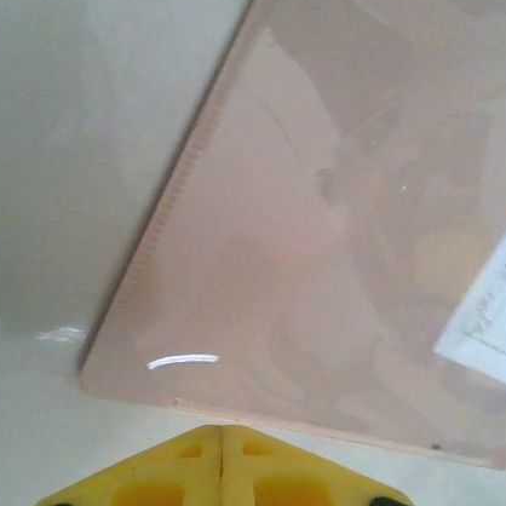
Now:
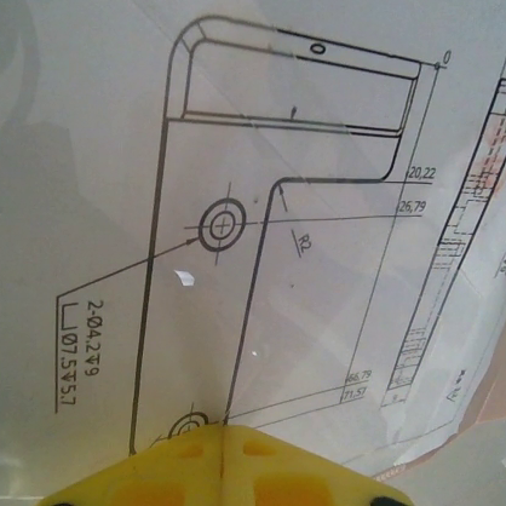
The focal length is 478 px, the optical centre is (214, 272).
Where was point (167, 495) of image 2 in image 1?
on the gripper
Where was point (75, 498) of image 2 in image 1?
on the gripper
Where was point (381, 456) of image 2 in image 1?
[484, 464]
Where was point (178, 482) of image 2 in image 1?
on the gripper
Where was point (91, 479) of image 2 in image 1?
on the gripper
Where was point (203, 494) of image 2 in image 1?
on the gripper
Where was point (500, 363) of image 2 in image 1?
out of view
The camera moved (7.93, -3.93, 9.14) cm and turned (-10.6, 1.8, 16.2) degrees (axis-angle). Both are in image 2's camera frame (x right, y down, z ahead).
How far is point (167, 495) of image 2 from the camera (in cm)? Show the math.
In image 1: it moves with the camera, so can't triangulate
Depth ≈ 6.9 cm
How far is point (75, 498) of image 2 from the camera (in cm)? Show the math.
In image 1: it moves with the camera, so can't triangulate
Depth ≈ 6.5 cm
